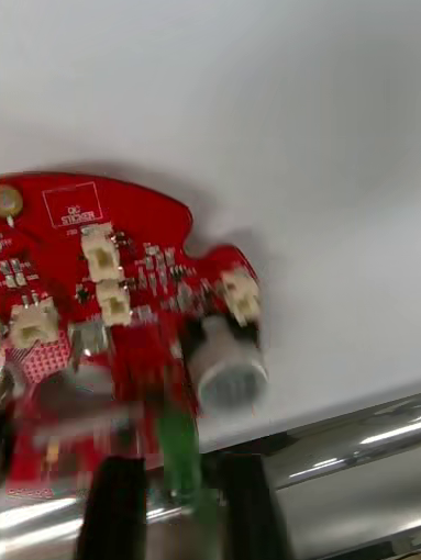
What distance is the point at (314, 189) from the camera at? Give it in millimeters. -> 101 millimeters
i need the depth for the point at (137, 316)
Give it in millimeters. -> 95 millimeters
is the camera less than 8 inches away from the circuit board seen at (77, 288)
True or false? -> true
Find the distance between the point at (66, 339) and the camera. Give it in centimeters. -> 9.4 centimeters
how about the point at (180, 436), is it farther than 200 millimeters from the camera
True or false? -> false
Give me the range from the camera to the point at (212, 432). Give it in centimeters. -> 13.3 centimeters
